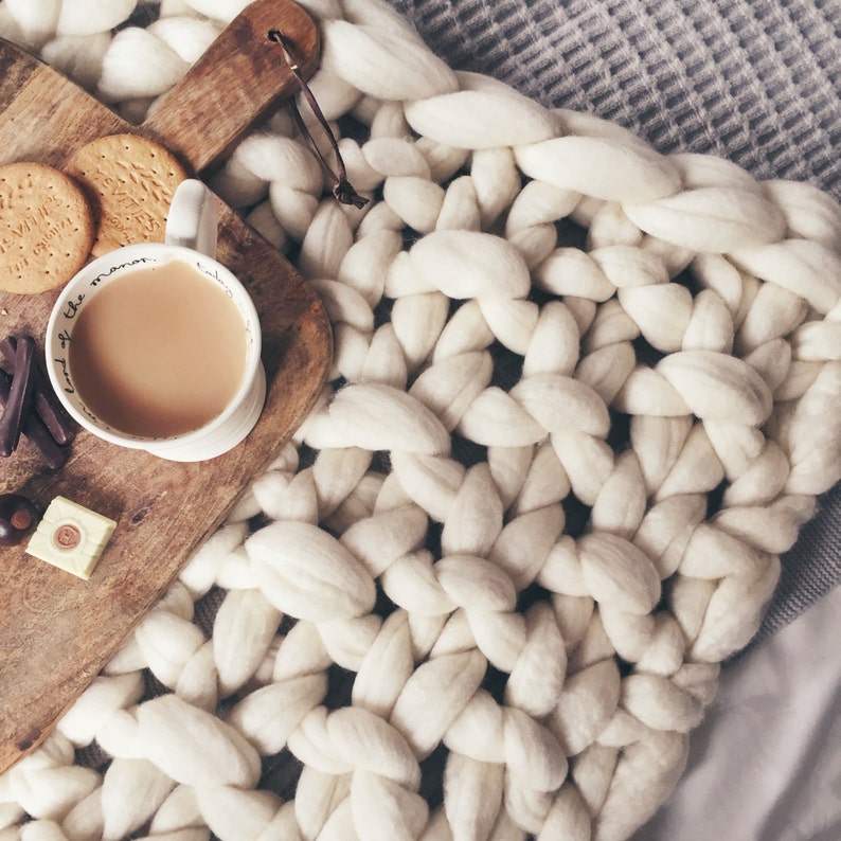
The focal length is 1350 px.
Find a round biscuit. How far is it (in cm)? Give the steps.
Pixel: (126, 188)
Opposite edges: (117, 135), (136, 242)
Apparent size = √((136 − 117)² + (242 − 135)²) = 109 px
Real size ≈ 5.1 cm
Distance from the camera = focal length × real size / apparent size = 1350 × 5.1 / 109 = 63.2 cm
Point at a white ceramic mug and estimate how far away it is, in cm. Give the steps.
Pixel: (150, 255)
Opposite edges: (163, 457), (178, 188)
Apparent size = √((178 − 163)² + (457 − 188)²) = 269 px
Real size ≈ 11.8 cm
Distance from the camera = focal length × real size / apparent size = 1350 × 11.8 / 269 = 59.2 cm
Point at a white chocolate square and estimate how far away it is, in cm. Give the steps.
Pixel: (71, 537)
Opposite edges: (31, 537), (109, 537)
Apparent size = 109 − 31 = 78 px
Real size ≈ 3.5 cm
Distance from the camera = focal length × real size / apparent size = 1350 × 3.5 / 78 = 60.6 cm
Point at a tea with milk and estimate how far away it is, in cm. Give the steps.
Pixel: (158, 351)
Opposite edges: (79, 393), (236, 308)
Apparent size = √((236 − 79)² + (393 − 308)²) = 179 px
Real size ≈ 8.1 cm
Distance from the camera = focal length × real size / apparent size = 1350 × 8.1 / 179 = 61.1 cm
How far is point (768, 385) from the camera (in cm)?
63.1
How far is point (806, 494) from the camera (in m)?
0.63
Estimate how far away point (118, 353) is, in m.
0.62
